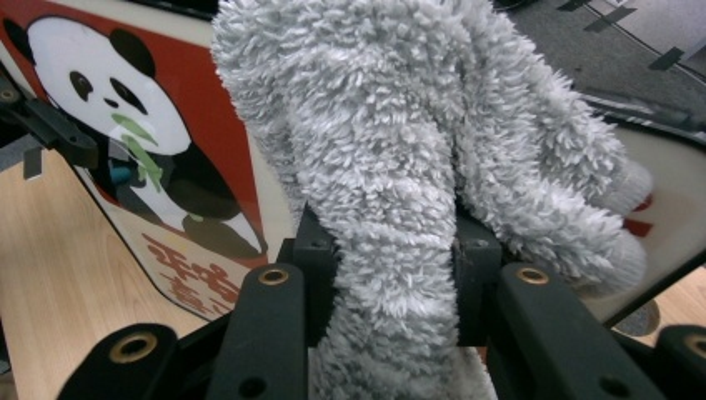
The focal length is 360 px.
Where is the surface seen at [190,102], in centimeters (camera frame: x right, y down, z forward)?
(-6.4, -3.9, 14.3)

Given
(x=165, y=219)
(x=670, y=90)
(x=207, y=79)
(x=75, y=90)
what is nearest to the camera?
(x=207, y=79)

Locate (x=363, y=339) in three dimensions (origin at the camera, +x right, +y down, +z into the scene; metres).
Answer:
(0.003, 0.030, 0.077)

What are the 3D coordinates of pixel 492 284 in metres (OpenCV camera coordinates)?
(0.029, 0.018, 0.076)

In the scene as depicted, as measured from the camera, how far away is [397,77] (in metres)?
0.07

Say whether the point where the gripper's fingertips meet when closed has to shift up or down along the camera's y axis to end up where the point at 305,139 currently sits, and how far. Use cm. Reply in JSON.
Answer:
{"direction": "up", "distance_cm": 2.0}

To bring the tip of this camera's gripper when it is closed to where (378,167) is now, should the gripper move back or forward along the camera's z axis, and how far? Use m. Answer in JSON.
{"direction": "back", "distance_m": 0.035}

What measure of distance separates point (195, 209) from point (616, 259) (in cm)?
19.3

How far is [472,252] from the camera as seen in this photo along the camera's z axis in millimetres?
75

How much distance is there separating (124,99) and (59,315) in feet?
1.11

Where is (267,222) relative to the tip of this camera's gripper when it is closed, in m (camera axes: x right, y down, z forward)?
(-0.052, 0.005, 0.072)

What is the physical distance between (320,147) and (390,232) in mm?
24

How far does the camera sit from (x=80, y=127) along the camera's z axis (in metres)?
0.19

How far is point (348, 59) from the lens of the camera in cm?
7.4

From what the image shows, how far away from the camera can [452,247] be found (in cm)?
7.8

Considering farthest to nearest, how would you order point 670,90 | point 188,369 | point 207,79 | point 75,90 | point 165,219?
1. point 670,90
2. point 165,219
3. point 75,90
4. point 207,79
5. point 188,369

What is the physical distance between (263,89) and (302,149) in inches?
0.64

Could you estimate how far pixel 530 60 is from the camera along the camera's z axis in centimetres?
7.4

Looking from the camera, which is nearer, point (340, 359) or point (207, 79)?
point (340, 359)

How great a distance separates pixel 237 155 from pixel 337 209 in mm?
93

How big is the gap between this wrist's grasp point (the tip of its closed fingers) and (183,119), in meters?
0.10

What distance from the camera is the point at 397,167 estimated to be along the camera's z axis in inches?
3.03

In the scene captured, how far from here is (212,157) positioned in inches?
6.45

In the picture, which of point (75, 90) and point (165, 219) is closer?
point (75, 90)

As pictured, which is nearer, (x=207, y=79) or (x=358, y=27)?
(x=358, y=27)

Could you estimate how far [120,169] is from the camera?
208mm
